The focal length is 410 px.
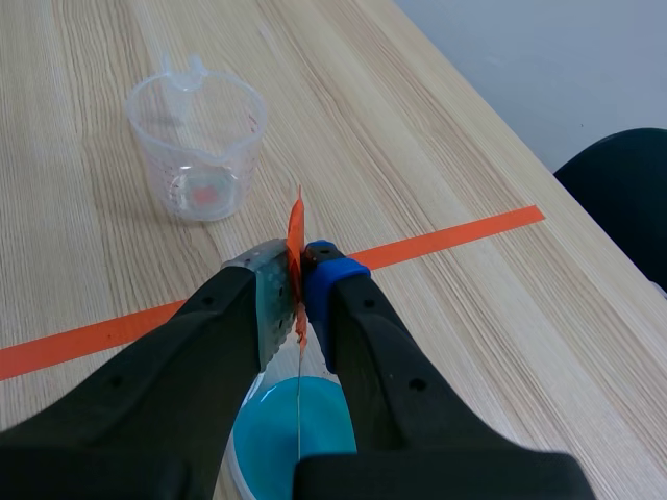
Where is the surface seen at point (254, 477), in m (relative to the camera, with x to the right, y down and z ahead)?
(-0.047, 0.129, 0.226)

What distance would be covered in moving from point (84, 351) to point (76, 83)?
0.276 m

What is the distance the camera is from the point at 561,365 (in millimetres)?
331

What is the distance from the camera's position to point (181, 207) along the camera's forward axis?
30.6cm

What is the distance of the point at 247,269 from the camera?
104 mm

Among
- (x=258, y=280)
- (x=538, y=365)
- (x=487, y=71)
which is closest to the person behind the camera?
(x=258, y=280)

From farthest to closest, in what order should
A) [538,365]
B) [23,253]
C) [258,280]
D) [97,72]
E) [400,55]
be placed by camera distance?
[400,55], [97,72], [538,365], [23,253], [258,280]

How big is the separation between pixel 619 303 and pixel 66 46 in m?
0.610

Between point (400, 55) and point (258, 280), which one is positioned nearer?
point (258, 280)

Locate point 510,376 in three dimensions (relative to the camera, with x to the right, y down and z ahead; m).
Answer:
(0.133, 0.100, 0.315)

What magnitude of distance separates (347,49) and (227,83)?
280mm

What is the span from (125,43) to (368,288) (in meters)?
0.477

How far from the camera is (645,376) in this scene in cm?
34.4

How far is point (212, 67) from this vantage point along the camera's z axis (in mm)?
448

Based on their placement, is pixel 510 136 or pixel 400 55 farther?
pixel 400 55

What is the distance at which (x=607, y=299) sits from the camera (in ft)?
1.264

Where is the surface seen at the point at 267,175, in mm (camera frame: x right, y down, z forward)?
(-67, -67, 377)

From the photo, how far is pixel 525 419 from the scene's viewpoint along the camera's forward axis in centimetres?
29.8

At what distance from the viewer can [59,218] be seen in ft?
0.997

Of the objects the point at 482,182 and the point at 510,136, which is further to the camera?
the point at 510,136

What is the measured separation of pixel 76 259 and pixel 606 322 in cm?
44.3

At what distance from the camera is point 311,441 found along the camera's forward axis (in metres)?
0.247

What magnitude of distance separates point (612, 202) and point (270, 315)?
52.1 cm
